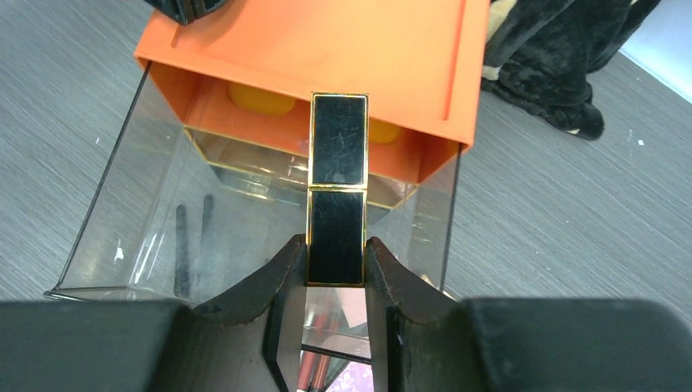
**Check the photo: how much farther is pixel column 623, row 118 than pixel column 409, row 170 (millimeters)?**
The gap is 218 mm.

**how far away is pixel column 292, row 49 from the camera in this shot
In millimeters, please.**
It's roughly 171 mm from the lens.

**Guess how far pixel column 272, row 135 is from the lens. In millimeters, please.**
Maybe 230 mm.

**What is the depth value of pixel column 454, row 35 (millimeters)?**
183 mm from the camera.

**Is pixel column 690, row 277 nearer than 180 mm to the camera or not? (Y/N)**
N.

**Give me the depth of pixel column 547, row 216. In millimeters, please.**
About 408 mm from the camera.

